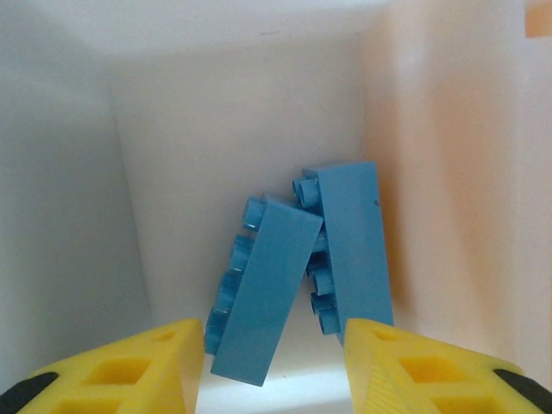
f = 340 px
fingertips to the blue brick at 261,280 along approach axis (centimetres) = 2
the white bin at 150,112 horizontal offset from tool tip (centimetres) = left by 5
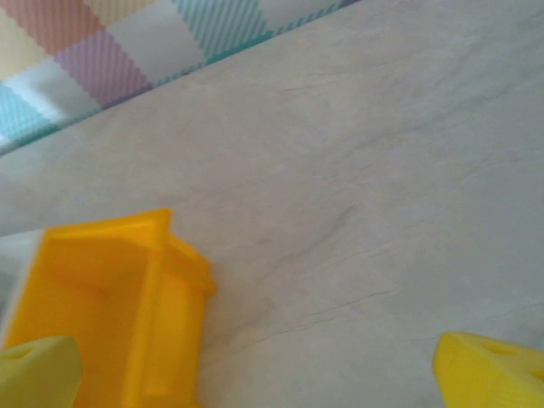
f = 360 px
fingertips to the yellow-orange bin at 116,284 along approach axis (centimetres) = 20
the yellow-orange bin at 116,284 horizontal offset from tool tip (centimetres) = left by 12
